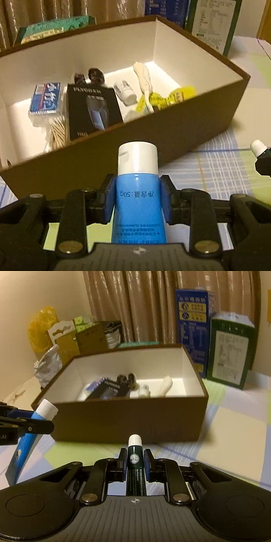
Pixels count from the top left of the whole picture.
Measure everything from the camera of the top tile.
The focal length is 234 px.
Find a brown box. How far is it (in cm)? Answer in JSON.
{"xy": [110, 148], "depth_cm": 23.9}
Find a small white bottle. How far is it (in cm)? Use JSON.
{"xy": [125, 90], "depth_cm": 41.1}
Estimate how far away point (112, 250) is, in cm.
5.9
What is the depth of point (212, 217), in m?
0.08
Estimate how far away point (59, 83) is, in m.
0.41
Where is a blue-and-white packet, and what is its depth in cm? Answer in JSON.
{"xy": [46, 99], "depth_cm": 37.6}
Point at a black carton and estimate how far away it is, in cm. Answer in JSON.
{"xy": [93, 111], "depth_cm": 32.9}
